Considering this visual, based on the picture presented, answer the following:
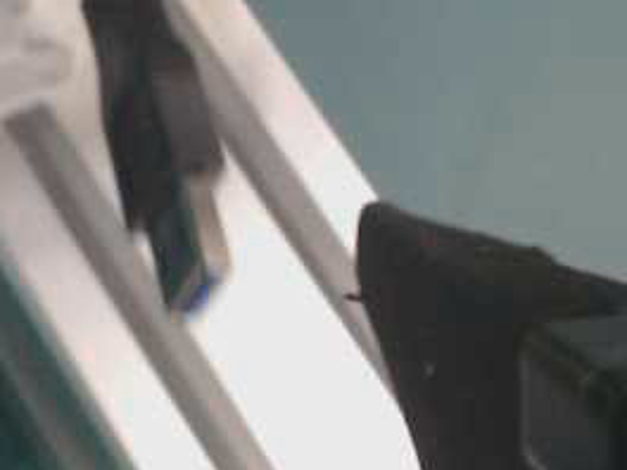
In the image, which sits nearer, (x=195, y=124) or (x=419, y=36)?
(x=195, y=124)

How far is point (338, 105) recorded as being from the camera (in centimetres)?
27.2

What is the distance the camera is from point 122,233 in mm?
215

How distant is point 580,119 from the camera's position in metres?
0.293

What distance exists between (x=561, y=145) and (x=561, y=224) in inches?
0.65

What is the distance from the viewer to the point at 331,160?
0.769 ft

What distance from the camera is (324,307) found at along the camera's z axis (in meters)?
0.224

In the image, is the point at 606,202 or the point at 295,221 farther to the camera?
the point at 606,202

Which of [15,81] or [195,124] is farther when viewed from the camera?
[15,81]

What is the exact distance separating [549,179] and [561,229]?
0.033 feet

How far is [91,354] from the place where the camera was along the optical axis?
8.13 inches

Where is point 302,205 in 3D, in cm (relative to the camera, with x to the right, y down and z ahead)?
(-0.2, -0.4, 23.0)

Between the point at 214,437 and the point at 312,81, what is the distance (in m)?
0.085

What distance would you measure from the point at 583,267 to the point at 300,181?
2.80 inches

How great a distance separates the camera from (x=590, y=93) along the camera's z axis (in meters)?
0.296

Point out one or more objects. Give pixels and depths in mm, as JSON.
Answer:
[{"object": "plug", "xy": [160, 150], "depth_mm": 167}]

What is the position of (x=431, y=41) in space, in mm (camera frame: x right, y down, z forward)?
(22, -36, 287)

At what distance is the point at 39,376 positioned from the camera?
0.697 feet
